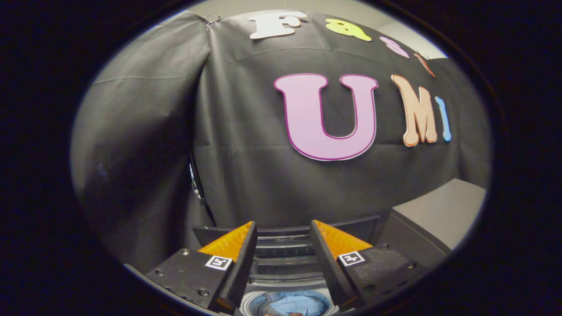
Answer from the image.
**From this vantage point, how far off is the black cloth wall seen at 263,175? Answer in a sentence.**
Along the camera's viewing axis, the black cloth wall seen at 263,175 is 41.5 cm out.

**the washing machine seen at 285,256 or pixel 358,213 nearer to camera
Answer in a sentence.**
Of the washing machine seen at 285,256 and pixel 358,213, the shallower in depth is the washing machine seen at 285,256.

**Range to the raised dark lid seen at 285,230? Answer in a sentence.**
The photo places the raised dark lid seen at 285,230 at a depth of 20.3 cm.

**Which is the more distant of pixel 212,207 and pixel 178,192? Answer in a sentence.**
As for pixel 212,207 and pixel 178,192, the farther away is pixel 212,207.

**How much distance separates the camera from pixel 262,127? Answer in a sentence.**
In this image, the depth of pixel 262,127 is roughly 39.1 cm.

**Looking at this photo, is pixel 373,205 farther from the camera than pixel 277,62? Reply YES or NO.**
YES.

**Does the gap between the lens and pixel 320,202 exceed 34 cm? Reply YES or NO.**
YES.

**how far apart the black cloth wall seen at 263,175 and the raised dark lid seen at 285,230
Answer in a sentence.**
The direct distance between the black cloth wall seen at 263,175 and the raised dark lid seen at 285,230 works out to 23.5 cm.

